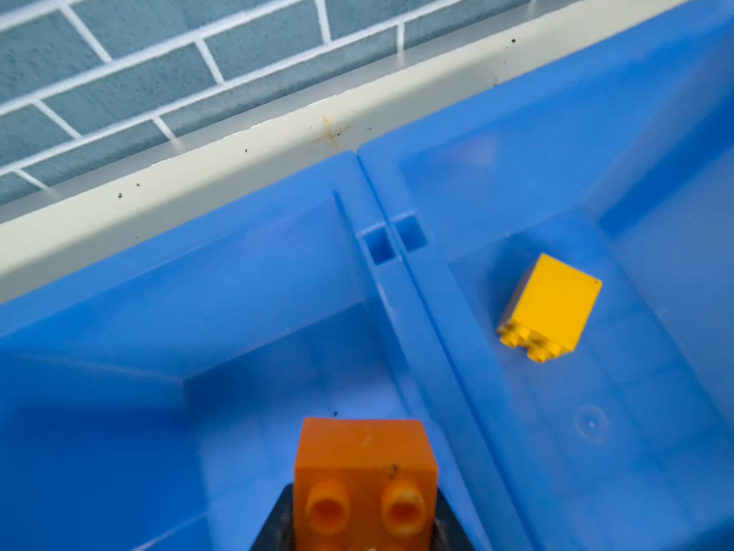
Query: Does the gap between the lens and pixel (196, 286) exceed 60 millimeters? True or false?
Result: true
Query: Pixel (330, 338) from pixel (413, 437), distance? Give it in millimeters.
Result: 125 millimeters
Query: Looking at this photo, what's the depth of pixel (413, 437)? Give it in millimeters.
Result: 79 millimeters
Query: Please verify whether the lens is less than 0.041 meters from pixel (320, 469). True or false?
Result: false
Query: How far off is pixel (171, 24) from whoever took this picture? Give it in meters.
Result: 0.222 meters
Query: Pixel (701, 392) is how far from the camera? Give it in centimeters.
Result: 17.5 centimeters
